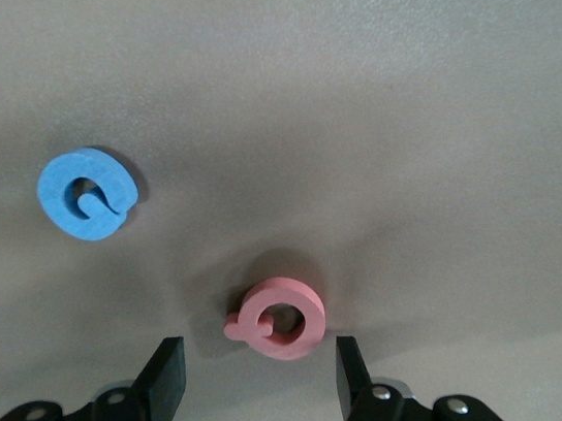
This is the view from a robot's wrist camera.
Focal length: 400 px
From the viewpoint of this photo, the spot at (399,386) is 6.5 inches away.
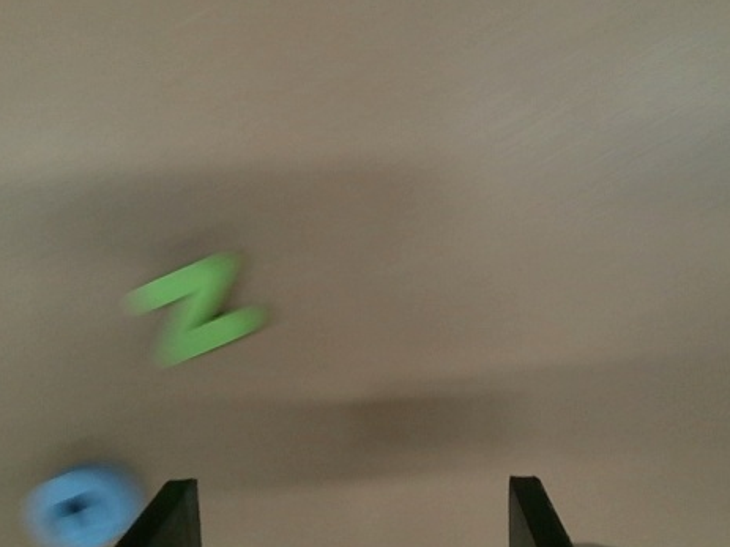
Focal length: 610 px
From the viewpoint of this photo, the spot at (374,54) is 7.8 inches away.
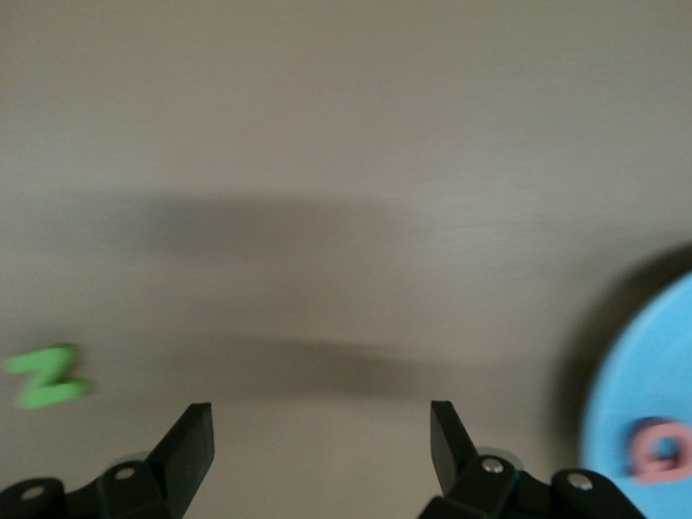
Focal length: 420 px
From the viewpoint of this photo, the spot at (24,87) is 8.6 inches away.
